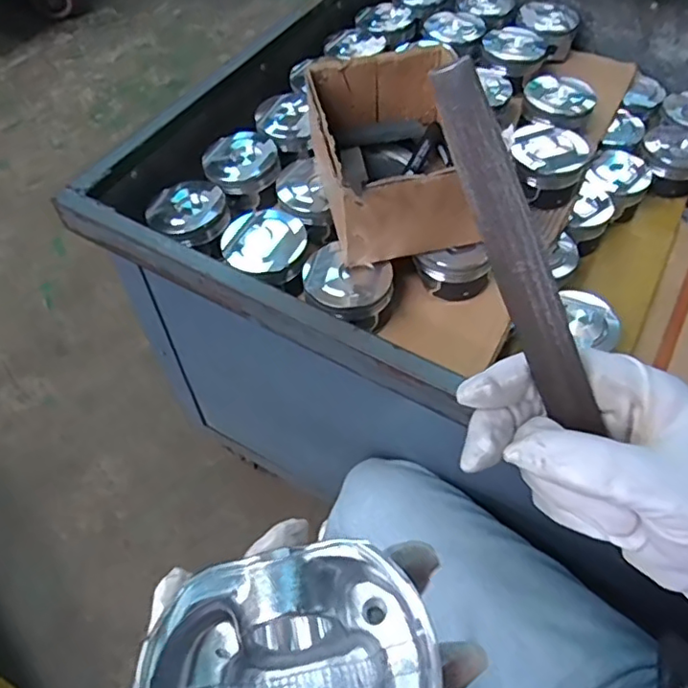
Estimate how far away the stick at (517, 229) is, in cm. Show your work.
Edges: (451, 64), (583, 433)
Physical size ~ 13.8 cm
Apparent size = sqrt((583 - 451)**2 + (433 - 64)**2) = 392 px
Focal length ~ 590 px
Depth = focal length * physical size / apparent size = 590 * 13.8 / 392 = 20.8 cm
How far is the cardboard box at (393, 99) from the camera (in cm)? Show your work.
Edges: (379, 54), (406, 256)
Physical size ~ 19.9 cm
Apparent size = sqrt((406 - 379)**2 + (256 - 54)**2) = 204 px
Depth = focal length * physical size / apparent size = 590 * 19.9 / 204 = 57.6 cm
